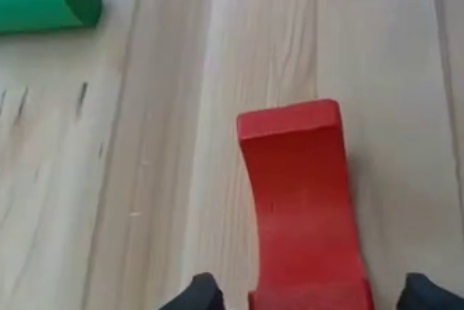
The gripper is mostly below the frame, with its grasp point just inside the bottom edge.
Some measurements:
Q1. Straight-line distance, gripper fingertips to the red arch block? I need it in centimetres.
A1. 0.6 cm.

